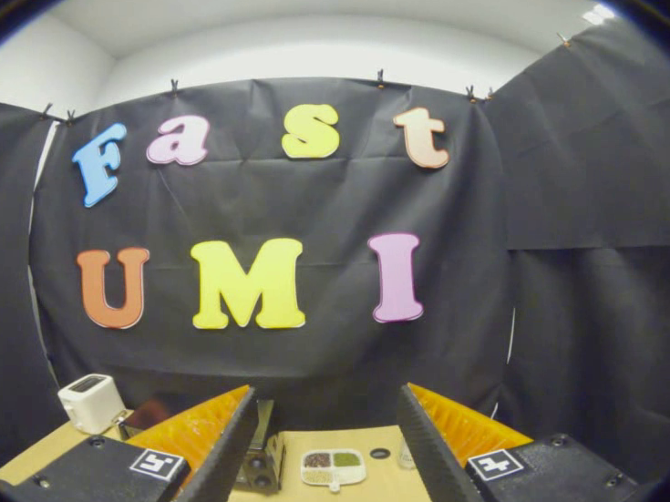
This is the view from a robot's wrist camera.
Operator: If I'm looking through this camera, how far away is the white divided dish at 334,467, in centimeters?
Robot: 52.7 cm
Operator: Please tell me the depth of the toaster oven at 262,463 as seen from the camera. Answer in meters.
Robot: 0.396 m
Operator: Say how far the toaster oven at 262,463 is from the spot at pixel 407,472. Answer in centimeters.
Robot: 36.8 cm
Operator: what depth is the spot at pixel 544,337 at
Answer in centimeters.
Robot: 71.8 cm
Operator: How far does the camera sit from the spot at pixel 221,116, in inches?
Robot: 35.4 in
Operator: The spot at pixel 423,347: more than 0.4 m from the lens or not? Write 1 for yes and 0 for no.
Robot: 1
